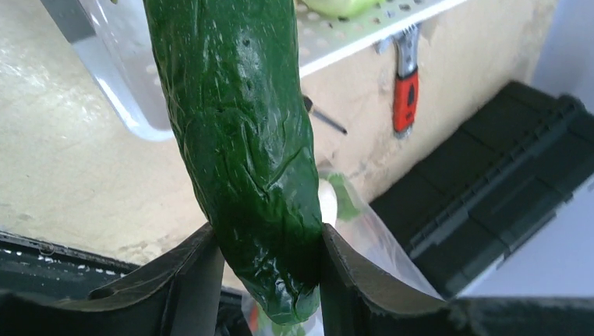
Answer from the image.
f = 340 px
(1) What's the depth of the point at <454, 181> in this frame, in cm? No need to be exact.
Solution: 59cm.
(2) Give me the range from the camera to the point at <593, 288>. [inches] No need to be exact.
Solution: 27in.
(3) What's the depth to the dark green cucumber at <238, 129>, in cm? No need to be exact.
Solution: 9cm.
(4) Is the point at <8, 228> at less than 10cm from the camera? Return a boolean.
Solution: False
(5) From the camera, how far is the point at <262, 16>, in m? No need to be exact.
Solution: 0.08m.
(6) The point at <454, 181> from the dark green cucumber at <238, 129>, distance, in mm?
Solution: 576mm.
